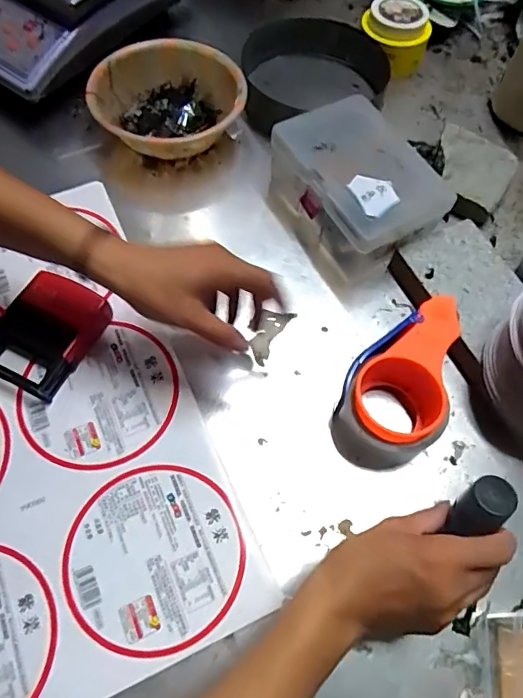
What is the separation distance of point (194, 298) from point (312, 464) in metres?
0.194

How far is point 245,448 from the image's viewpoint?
1.565ft

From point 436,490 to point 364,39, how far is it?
0.598 meters

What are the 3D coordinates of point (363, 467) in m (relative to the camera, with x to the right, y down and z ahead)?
(0.096, 0.111, 0.480)

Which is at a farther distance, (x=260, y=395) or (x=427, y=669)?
(x=260, y=395)

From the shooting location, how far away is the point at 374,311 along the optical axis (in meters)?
0.555

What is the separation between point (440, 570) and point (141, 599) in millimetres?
236

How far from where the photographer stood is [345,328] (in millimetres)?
542

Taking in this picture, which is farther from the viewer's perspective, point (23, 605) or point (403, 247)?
point (403, 247)

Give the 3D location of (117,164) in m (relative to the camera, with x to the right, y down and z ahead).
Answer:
(-0.187, -0.240, 0.663)

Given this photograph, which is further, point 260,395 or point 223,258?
point 260,395

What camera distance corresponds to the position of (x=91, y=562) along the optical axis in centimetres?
42.2

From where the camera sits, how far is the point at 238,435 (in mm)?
482

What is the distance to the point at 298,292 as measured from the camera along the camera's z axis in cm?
56.3

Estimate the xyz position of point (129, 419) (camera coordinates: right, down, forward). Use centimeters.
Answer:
(-12.3, 6.6, 47.6)

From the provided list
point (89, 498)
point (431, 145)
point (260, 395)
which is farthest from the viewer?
point (431, 145)

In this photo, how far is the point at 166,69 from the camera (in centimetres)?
66.6

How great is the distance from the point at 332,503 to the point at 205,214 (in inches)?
14.67

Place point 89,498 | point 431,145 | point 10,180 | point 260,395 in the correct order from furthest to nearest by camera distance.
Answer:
point 431,145 > point 260,395 > point 89,498 > point 10,180

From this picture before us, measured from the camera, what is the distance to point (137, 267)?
0.393 metres

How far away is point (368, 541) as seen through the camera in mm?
378

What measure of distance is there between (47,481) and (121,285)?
0.631 feet

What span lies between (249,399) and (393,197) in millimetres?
256
